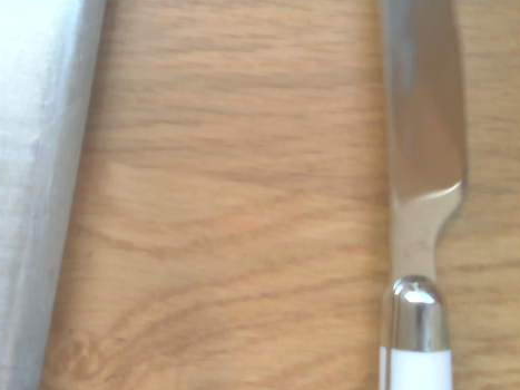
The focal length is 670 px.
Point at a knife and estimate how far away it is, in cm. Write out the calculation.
Location: (421, 41)
Edges: (390, 186), (464, 185)
Span in the image = √((464 - 390)² + (186 - 185)²) = 74 px
Actual span ≈ 1.6 cm
Distance from the camera = focal length × actual span / span in the image = 670 × 1.6 / 74 = 14.5 cm
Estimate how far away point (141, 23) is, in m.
0.15
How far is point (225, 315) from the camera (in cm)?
15.1
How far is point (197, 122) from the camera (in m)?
0.15
